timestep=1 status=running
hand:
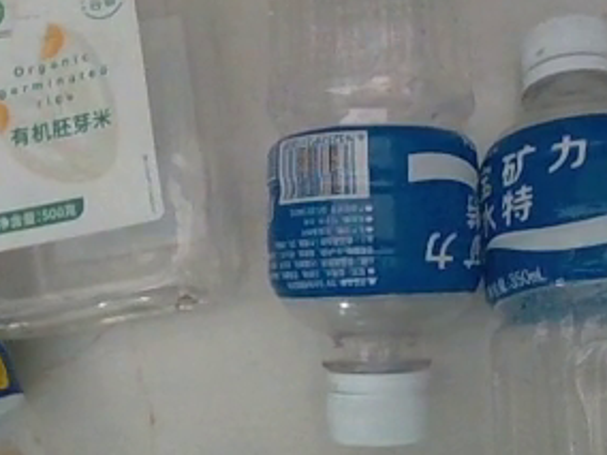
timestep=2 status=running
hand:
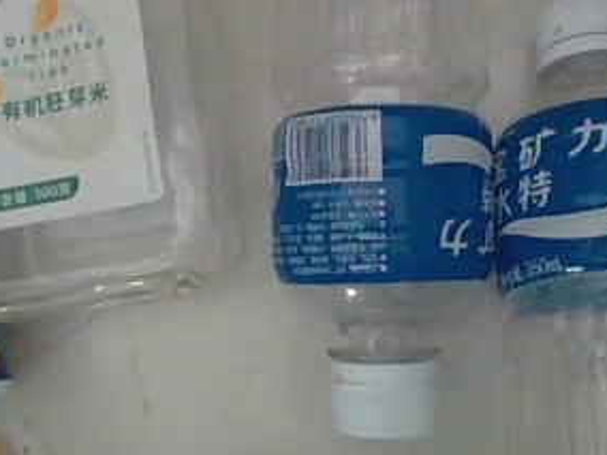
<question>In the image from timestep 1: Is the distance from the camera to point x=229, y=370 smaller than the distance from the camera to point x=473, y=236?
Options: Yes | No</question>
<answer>No</answer>
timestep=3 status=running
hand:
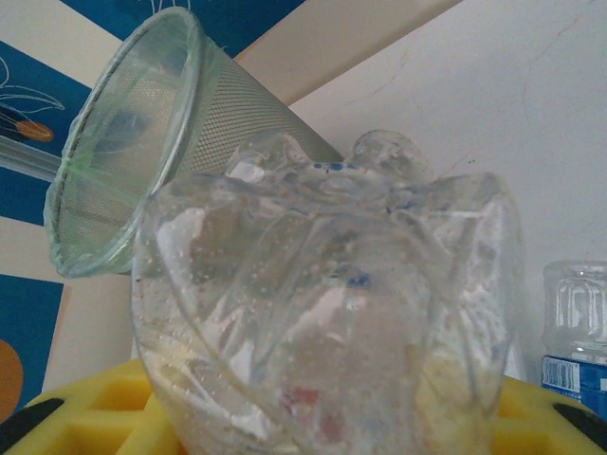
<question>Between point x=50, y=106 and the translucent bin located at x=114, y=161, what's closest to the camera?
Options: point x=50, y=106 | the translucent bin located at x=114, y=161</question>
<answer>the translucent bin located at x=114, y=161</answer>
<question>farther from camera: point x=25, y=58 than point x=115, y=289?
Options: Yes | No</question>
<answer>No</answer>
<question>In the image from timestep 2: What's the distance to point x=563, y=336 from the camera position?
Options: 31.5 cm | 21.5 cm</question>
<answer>21.5 cm</answer>
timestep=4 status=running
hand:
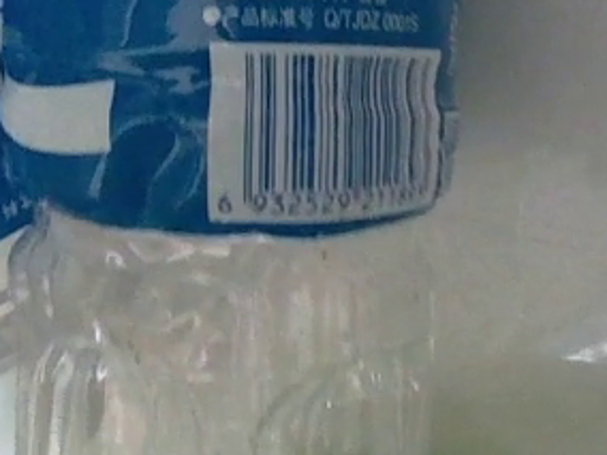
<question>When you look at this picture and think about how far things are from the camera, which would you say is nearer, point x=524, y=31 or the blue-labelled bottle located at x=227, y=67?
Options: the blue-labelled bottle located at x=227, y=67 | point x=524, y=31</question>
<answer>the blue-labelled bottle located at x=227, y=67</answer>
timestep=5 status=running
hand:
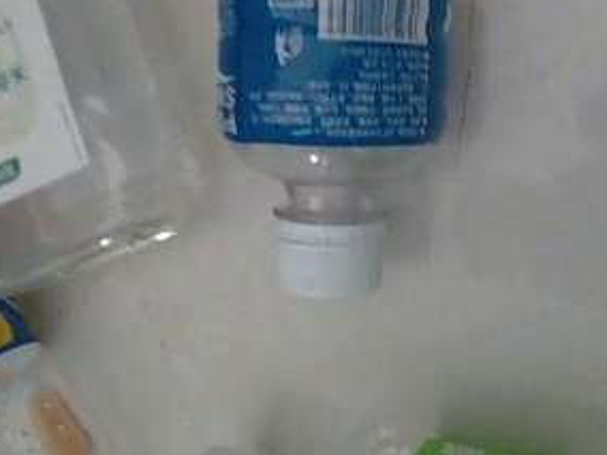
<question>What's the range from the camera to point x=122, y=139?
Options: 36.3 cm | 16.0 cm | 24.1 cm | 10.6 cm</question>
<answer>24.1 cm</answer>
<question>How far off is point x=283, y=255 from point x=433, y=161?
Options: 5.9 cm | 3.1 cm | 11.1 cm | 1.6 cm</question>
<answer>5.9 cm</answer>
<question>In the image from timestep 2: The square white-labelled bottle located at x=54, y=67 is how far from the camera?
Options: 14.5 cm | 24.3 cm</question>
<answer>24.3 cm</answer>
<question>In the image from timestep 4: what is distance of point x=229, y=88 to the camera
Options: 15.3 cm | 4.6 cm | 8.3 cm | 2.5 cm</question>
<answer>8.3 cm</answer>
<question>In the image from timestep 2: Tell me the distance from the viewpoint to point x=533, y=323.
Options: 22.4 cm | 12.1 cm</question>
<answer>22.4 cm</answer>
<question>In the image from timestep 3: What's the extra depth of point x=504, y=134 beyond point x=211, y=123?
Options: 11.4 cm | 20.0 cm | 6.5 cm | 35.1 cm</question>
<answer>11.4 cm</answer>
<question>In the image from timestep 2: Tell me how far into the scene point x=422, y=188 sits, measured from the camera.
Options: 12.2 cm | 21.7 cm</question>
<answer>21.7 cm</answer>
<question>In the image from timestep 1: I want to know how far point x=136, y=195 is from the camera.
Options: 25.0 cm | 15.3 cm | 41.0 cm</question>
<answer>25.0 cm</answer>
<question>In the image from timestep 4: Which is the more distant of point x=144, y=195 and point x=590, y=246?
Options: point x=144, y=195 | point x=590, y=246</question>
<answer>point x=590, y=246</answer>
